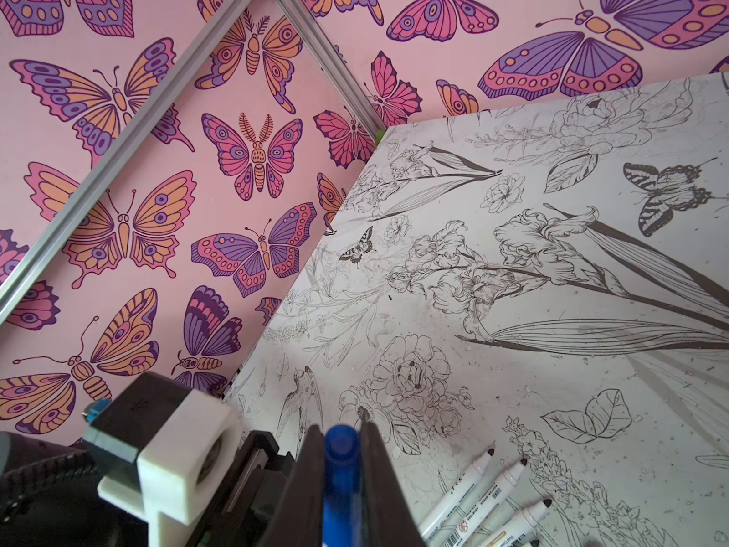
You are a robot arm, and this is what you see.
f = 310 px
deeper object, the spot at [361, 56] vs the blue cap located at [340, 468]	The spot at [361, 56].
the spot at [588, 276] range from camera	34.5 centimeters.
